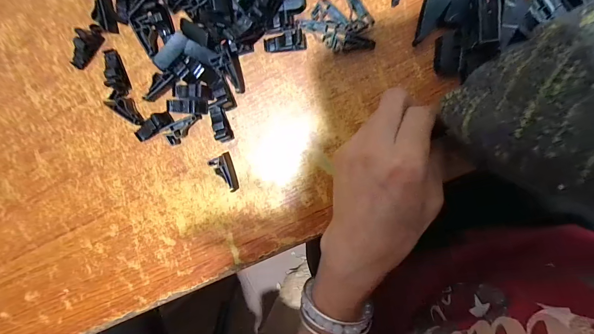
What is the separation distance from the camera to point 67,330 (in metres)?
0.240

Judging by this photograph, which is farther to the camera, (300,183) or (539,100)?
(300,183)

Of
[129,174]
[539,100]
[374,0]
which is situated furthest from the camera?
[129,174]

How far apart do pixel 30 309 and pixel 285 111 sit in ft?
0.950

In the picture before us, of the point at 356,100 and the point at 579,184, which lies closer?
the point at 579,184

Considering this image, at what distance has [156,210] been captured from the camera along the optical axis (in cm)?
22.6

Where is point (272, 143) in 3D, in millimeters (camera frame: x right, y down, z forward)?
(-19, -19, 216)

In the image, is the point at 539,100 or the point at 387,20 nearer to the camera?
the point at 539,100

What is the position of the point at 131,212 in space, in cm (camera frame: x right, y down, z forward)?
(-13.7, 3.7, 22.7)

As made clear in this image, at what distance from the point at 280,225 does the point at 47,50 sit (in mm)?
225

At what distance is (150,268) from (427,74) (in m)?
0.271

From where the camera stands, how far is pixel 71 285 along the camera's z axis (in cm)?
23.8

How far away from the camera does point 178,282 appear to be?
0.234 m

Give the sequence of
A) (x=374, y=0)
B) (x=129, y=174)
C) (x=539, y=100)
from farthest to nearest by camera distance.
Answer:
(x=129, y=174) > (x=374, y=0) > (x=539, y=100)

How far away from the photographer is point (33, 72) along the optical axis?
0.214m

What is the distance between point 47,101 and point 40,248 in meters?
0.124

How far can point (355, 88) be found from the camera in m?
0.206

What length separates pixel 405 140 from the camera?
15.7 cm

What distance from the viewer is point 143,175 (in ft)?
0.726

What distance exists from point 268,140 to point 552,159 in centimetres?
16.5

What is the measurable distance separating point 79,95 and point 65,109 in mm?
17

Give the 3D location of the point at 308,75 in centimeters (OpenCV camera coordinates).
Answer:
(0.9, -6.8, 20.5)

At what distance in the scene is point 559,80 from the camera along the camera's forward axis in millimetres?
110
